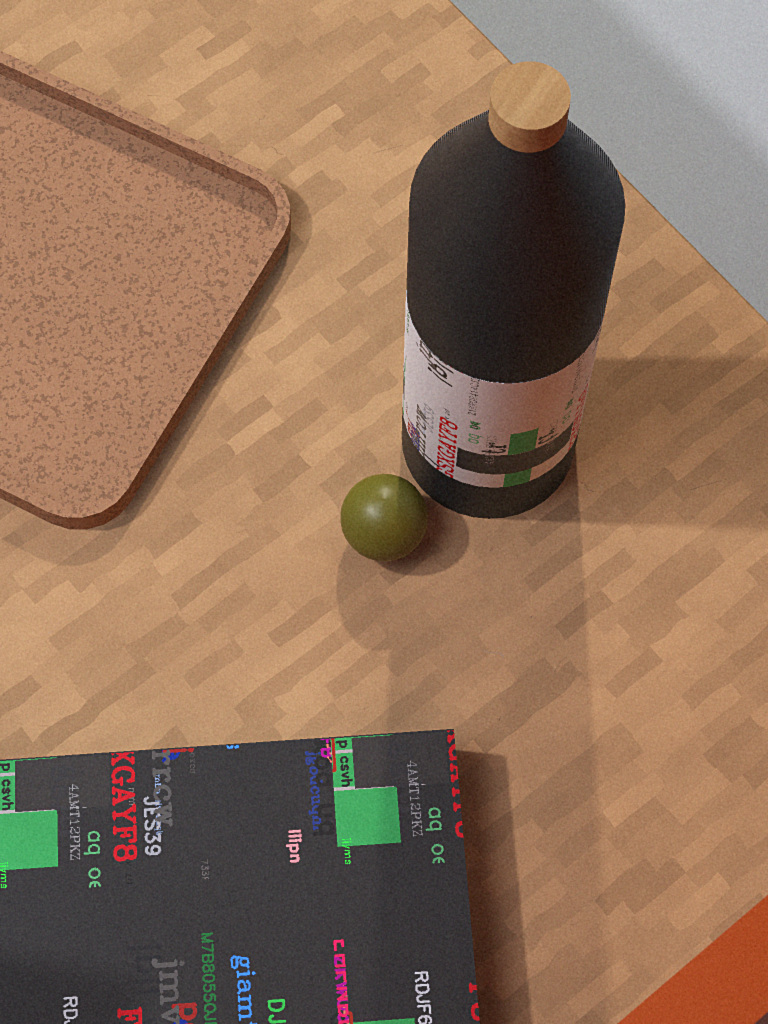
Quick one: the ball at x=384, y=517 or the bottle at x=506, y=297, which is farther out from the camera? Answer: ball
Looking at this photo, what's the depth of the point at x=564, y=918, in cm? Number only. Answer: 100
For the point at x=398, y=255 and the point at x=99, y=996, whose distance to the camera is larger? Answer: point at x=398, y=255
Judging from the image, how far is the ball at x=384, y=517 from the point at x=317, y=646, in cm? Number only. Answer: 7
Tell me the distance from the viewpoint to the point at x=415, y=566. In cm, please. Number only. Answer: 107
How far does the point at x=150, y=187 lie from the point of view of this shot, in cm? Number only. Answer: 114
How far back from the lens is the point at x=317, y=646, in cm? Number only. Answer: 105
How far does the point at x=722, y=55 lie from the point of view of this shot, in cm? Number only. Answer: 206
